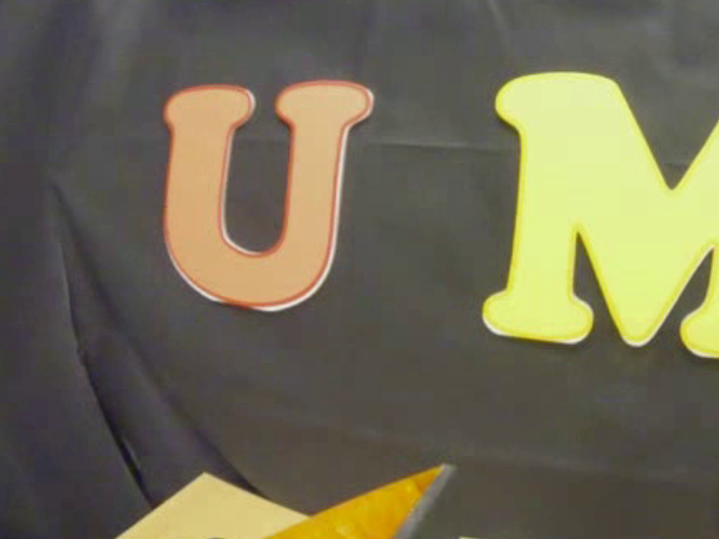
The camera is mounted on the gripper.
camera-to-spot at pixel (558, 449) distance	53.8 centimeters
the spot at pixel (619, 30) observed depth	41.8 centimeters
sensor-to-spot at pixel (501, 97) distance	49.5 centimeters
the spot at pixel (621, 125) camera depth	43.5 centimeters
